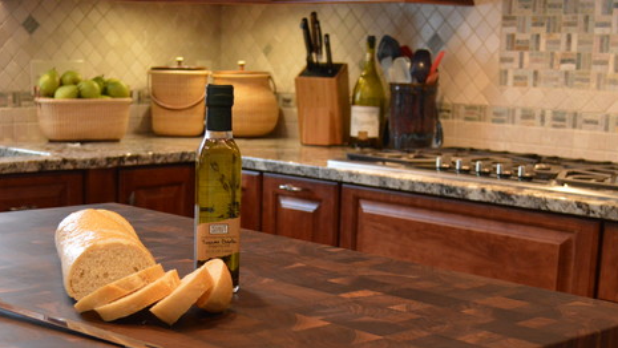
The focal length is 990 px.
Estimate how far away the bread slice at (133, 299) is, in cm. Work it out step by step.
Opposite edges: (101, 318), (180, 278)
Actual span ≈ 10.4 cm
Span in pixels = √((180 − 101)² + (318 − 278)²) = 89 px
Distance = focal length × actual span / span in pixels = 990 × 10.4 / 89 = 115.7 cm
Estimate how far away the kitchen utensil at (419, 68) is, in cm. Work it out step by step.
Opposite edges: (422, 48), (419, 83)
Actual span ≈ 12.4 cm
Span in pixels = √((422 − 419)² + (83 − 48)²) = 35 px
Distance = focal length × actual span / span in pixels = 990 × 12.4 / 35 = 350.7 cm
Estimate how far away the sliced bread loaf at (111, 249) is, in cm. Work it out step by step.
Opposite edges: (65, 290), (149, 250)
Actual span ≈ 11.9 cm
Span in pixels = √((149 − 65)² + (290 − 250)²) = 93 px
Distance = focal length × actual span / span in pixels = 990 × 11.9 / 93 = 126.7 cm
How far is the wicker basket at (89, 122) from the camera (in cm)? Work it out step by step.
Opposite edges: (37, 119), (129, 119)
Actual span ≈ 33.9 cm
Span in pixels = 129 − 37 = 92 px
Distance = focal length × actual span / span in pixels = 990 × 33.9 / 92 = 364.8 cm
